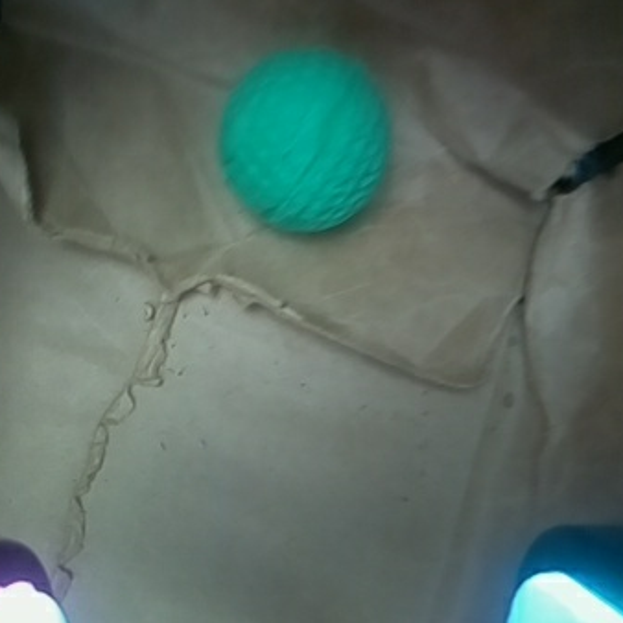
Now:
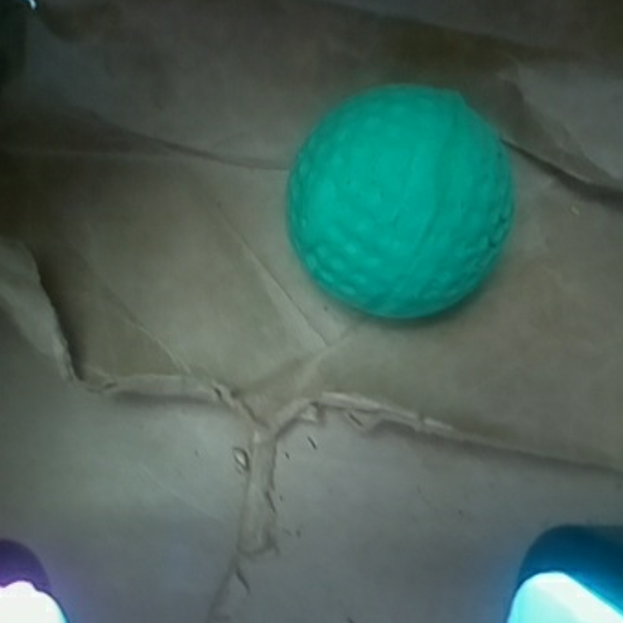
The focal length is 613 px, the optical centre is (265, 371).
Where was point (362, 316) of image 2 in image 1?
[263, 223]
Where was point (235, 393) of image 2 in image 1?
[150, 259]
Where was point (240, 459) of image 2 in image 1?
[148, 311]
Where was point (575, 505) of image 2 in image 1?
[386, 397]
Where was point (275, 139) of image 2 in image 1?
[231, 64]
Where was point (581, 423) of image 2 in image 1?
[401, 337]
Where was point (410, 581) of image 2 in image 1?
[253, 423]
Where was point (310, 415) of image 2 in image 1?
[206, 289]
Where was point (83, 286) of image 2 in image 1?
[53, 151]
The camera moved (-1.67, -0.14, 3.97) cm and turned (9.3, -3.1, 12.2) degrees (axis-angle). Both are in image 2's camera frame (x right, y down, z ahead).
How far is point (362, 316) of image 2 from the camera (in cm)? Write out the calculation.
Match in image 1: (263, 223)
Lens distortion: small
Corrected for the turn = (263, 223) rotated by (-9.3, 3.1, -12.2) degrees = (276, 325)
Shift in x = 276 − 362 = -86 px
Pixels from centre = 276 − 265 = 11 px
Depth = (focal length × move right − pixels from centre × move ahead) ÷ shift = (613 × (-1.67) − 11 × 3.97) ÷ (-86) = (-1023.71 − 43.67) ÷ (-86) = -1067.38 ÷ (-86) = 12.4 cm
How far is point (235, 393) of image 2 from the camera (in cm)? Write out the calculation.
Match in image 1: (150, 259)
Lens distortion: small
Corrected for the turn = (150, 259) rotated by (-9.3, 3.1, -12.2) degrees = (175, 382)
Shift in x = 175 − 235 = -60 px
Pixels from centre = 175 − 265 = -90 px
Depth = (focal length × move right − pixels from centre × move ahead) ÷ shift = (613 × (-1.67) − (-90) × 3.97) ÷ (-60) = (-1023.71 − (-357.3)) ÷ (-60) = -666.41 ÷ (-60) = 11.1 cm
